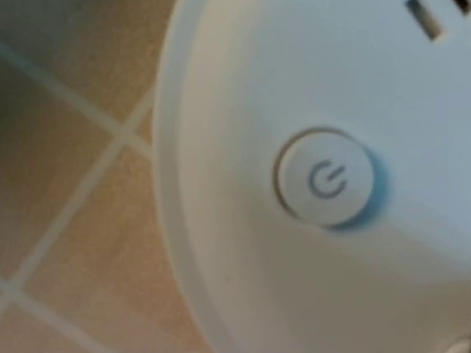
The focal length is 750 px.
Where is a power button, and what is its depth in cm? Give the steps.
Pixel: (326, 178)
Edge pixels: (281, 156), (369, 201)
Span in the image = sqrt((369 - 281)^2 + (201 - 156)^2) = 99 px
Actual span: about 1.6 cm
Distance from the camera = focal length * actual span / span in the image = 750 * 1.6 / 99 = 12.1 cm
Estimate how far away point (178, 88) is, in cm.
11.9
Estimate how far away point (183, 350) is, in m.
0.155
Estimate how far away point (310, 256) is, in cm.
12.2
